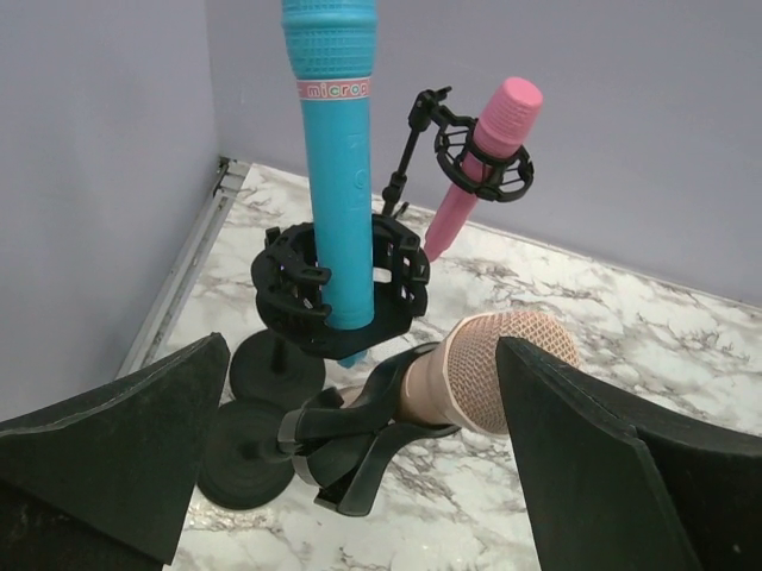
[request] With two side-by-side cameras at this spot, which would have the smaller pixel offset between views: the black shock mount @ <293, 300> or the pink microphone @ <507, 115>?
[reply] The pink microphone
[request] When rendering a z-buffer whose values increase with distance from the camera, which has the smaller value, the blue microphone @ <336, 179> or the pink microphone @ <507, 115>?
[reply] The blue microphone
[request] Is the pink microphone @ <507, 115> neither left of the centre nor in the exact middle of the photo?
[reply] Yes
[request] If a robot asked for the item further right, in the camera's view, chose wrongly, which did it take, the blue microphone @ <336, 179> or the pink microphone @ <507, 115>?
[reply] The blue microphone
